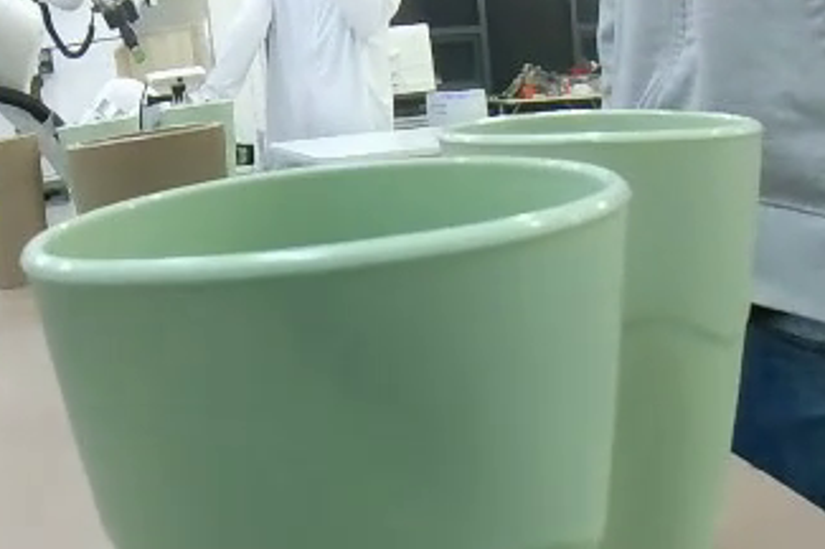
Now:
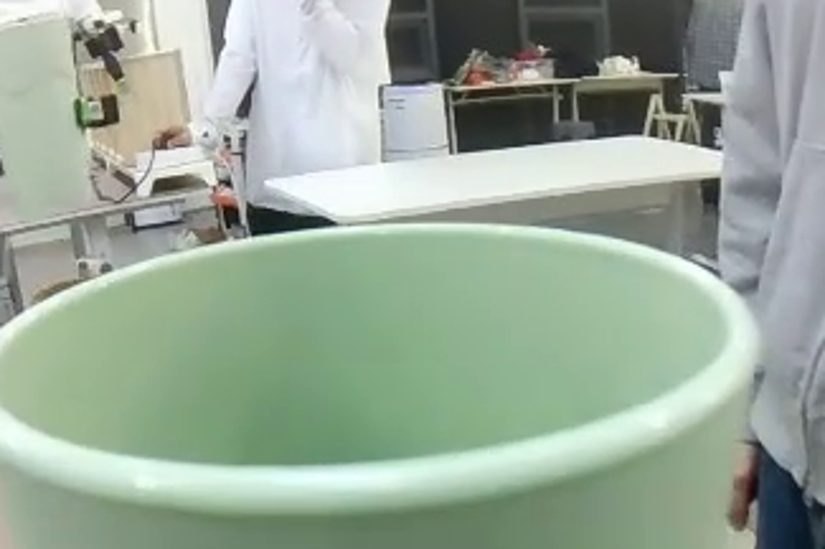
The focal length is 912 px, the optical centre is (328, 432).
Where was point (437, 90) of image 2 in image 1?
[481, 96]
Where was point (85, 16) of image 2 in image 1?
out of view
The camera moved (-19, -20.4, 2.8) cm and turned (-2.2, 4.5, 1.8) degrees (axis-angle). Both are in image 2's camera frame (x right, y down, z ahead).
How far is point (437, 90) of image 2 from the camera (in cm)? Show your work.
In image 1: (481, 96)
Lens distortion: too large to triangulate
Depth by eye ≈ 503.2 cm
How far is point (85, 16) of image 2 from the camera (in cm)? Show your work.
In image 1: out of view, so can't triangulate
Depth by eye ≈ 202.5 cm
